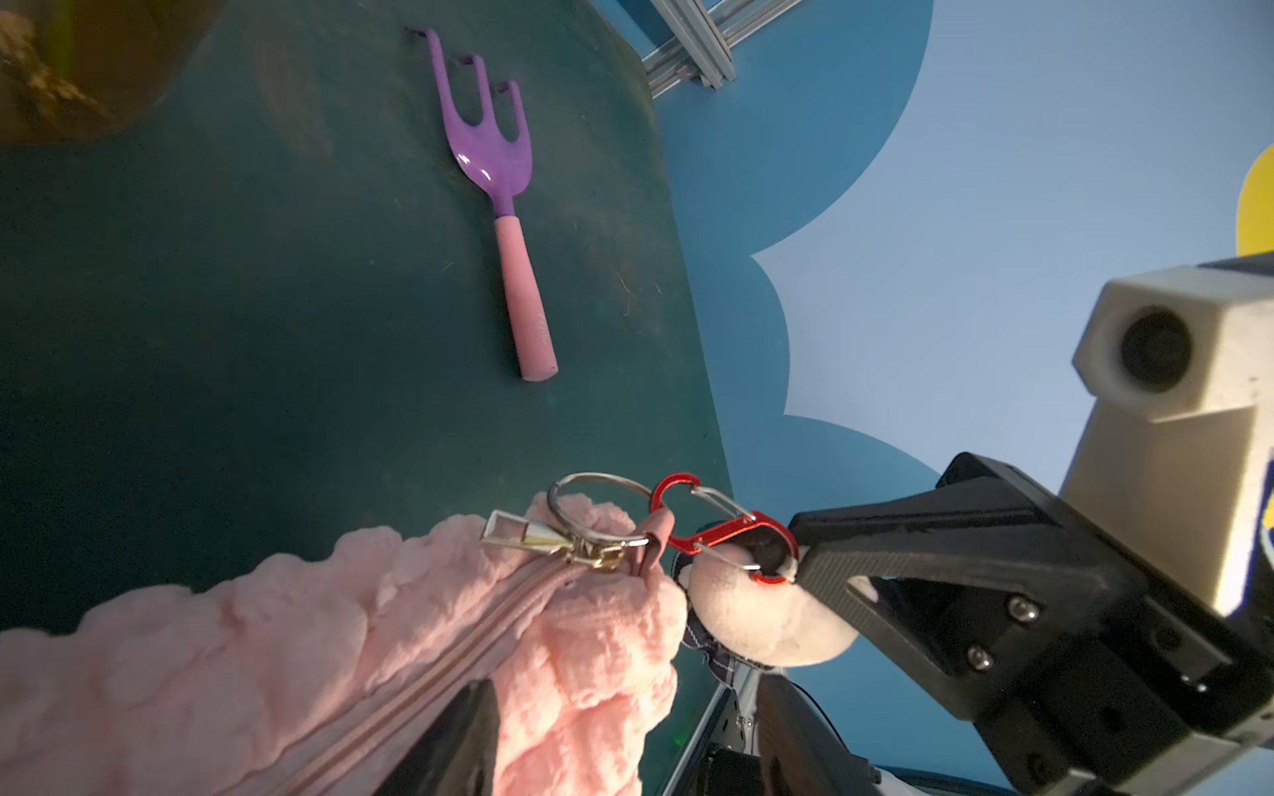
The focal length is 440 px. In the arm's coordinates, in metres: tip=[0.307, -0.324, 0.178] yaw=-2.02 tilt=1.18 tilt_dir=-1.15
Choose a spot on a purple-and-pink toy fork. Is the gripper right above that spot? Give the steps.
Purple-and-pink toy fork: at (493, 158)
Where the gripper would land: (497, 669)
Gap right in the picture ≈ 0.047 m
Gap up in the picture ≈ 0.262 m
Picture right, in the arm's axes = (cos(yaw), sin(yaw)) = (cos(-2.02), sin(-2.02)) = (-0.434, -0.901)
Picture up, in the arm's axes = (-sin(yaw), cos(yaw)) = (0.901, -0.434)
Move = gap right · picture right + gap up · picture up = 0.047 · (-0.434, -0.901) + 0.262 · (0.901, -0.434) = (0.216, -0.156) m
Goal = tip + move = (0.307, -0.324) + (0.216, -0.156) = (0.523, -0.480) m
Length of the move = √(0.216² + (-0.156)²) = 0.266 m
Lined up (within 0.02 m)? 0.266 ≥ 0.02, so no
